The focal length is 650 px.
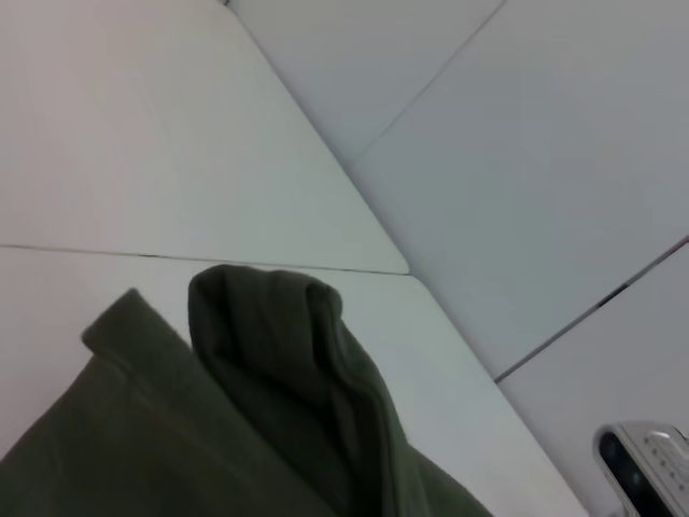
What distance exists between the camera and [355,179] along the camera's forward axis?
100.8 cm

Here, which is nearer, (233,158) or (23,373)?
(23,373)

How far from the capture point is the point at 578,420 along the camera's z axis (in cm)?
81.1

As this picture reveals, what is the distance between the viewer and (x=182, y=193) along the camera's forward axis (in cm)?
63.8

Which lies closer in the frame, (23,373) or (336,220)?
(23,373)

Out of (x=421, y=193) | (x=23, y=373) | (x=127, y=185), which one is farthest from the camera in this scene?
(x=421, y=193)

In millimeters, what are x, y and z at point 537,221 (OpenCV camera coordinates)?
(258, -54, 849)

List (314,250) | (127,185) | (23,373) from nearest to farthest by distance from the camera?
(23,373) < (127,185) < (314,250)

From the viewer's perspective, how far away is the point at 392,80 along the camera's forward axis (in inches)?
38.51

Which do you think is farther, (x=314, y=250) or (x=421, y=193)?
(x=421, y=193)

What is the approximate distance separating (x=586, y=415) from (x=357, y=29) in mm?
643

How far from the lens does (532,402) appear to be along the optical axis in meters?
0.842

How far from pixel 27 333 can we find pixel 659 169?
69.2 centimetres

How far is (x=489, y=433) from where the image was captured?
2.462 ft

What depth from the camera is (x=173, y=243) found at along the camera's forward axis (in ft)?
1.872

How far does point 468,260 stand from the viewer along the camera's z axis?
0.898 meters

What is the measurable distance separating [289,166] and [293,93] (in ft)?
0.832

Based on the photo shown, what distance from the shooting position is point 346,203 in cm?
92.9

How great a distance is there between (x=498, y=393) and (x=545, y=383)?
0.058 meters

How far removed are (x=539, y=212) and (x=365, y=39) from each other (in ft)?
1.266

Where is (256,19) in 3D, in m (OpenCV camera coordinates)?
(-0.136, -0.413, 1.120)

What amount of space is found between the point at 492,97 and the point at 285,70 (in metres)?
0.367

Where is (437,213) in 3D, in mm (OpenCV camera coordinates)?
(142, -70, 928)
